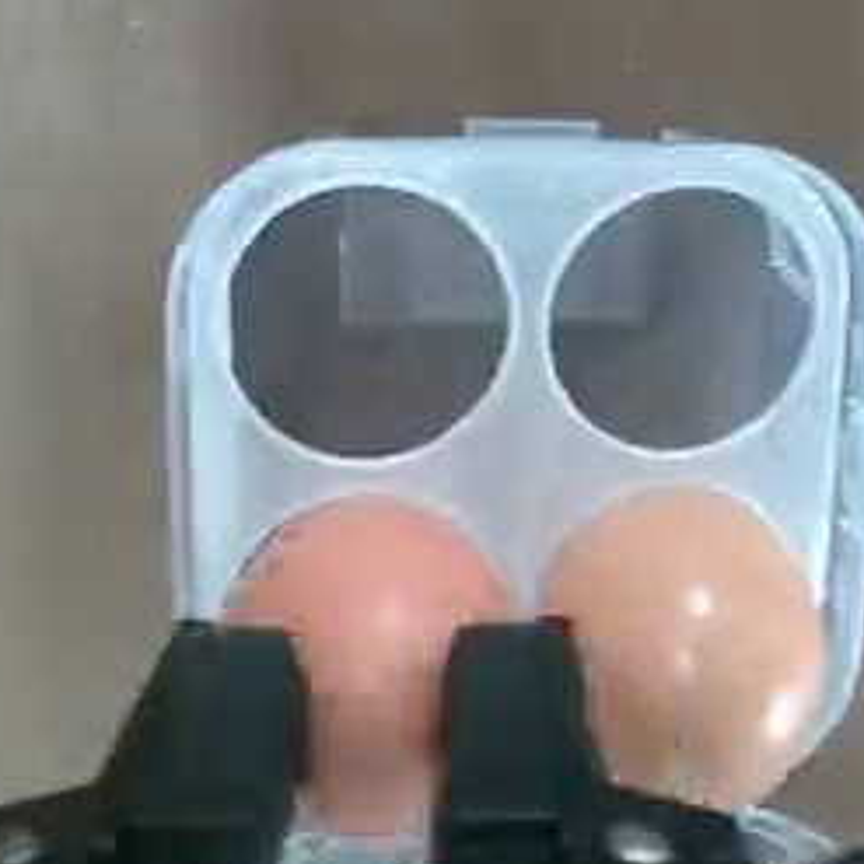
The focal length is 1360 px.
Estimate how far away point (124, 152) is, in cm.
21.5
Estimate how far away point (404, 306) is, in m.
0.22
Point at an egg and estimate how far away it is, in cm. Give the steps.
Location: (680, 592)
Opposite edges: (636, 493), (757, 799)
Span in pixels = √((757 - 636)² + (799 - 493)²) = 329 px
True span ≈ 4.5 cm
Distance = focal length × true span / span in pixels = 1360 × 4.5 / 329 = 18.6 cm
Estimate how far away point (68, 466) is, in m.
0.22
